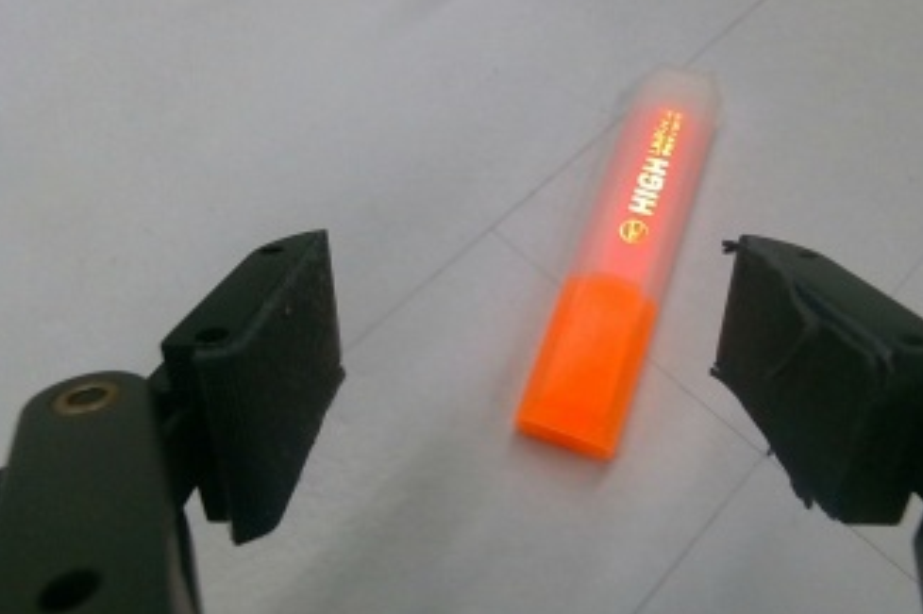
I'd like the distance from the camera to the orange highlighter near (627, 278). Report lengths in inches. Just the number. -> 6.0
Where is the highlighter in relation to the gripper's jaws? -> Between the two jaws, lying on the surface
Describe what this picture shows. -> An orange highlighter lies on a pale surface marked with thin lines, with the two black jaws of a gripper open on either side of the view.
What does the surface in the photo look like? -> It is a plain, light grey or white surface with thin dark lines across it.
